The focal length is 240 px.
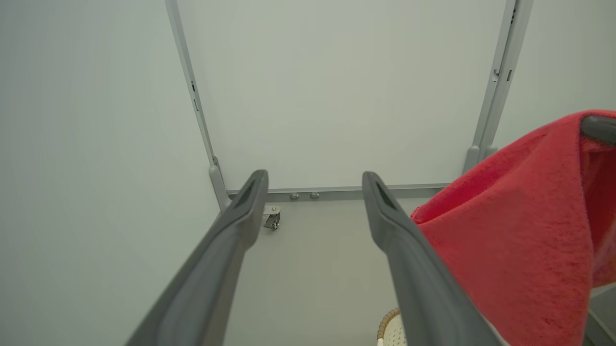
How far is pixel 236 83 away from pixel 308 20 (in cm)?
28.8

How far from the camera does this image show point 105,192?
38.3 centimetres

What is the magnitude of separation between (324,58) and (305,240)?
591 millimetres

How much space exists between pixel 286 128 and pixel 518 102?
0.786 metres

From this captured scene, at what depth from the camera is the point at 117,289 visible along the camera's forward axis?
397mm

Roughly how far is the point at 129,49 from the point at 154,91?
0.092 m

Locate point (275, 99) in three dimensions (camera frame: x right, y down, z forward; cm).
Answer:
(-10.8, -21.8, 77.5)

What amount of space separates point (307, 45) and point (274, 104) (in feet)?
0.676

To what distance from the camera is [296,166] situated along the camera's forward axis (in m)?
0.890

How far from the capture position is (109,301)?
0.379 metres

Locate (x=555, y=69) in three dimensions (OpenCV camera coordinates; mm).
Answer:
(789, -309, 715)

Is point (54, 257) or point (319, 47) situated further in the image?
point (319, 47)

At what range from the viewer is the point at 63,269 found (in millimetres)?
309

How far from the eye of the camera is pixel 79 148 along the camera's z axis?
13.46 inches

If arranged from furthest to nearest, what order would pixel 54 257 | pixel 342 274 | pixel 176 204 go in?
pixel 342 274 > pixel 176 204 > pixel 54 257

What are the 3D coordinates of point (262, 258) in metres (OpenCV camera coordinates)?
(-0.148, 0.297, 0.743)

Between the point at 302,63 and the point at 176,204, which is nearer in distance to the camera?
the point at 176,204

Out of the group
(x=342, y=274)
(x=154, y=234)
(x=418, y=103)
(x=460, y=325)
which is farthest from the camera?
(x=418, y=103)

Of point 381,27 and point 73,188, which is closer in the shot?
point 73,188

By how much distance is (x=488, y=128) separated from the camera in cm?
81.5

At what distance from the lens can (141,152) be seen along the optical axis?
0.469 m

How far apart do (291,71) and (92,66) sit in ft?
1.618

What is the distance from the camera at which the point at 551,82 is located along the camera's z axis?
0.735 m
